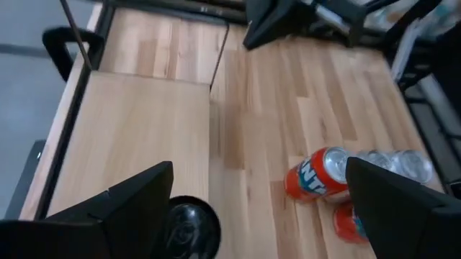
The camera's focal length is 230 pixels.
Q1. From this camera angle, which side of the red soda can seen at column 315, row 178 should you search to find the canned beverage seen at column 412, row 164: right or left?
A1. right

Q2. Putting the red soda can seen at column 315, row 178 into the spot the canned beverage seen at column 412, row 164 currently occupies means moving it which way in the image, left or right?
A2. right

